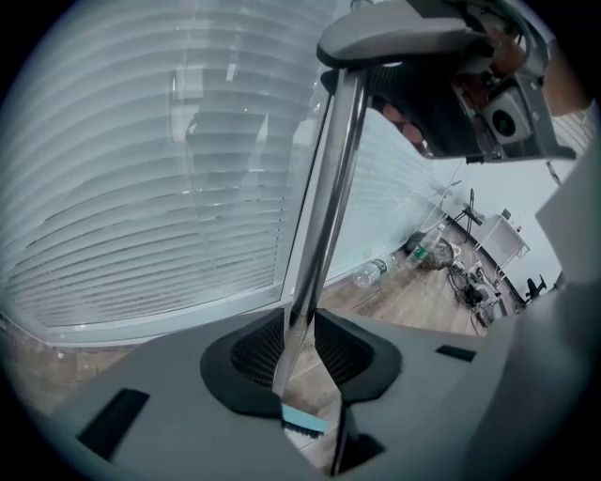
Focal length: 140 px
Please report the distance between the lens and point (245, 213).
9.3 inches
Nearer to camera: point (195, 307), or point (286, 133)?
point (286, 133)
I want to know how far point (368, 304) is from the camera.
21.7 inches
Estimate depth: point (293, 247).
13.4 inches
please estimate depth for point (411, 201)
20.8 inches
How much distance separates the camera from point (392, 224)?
23.2 inches
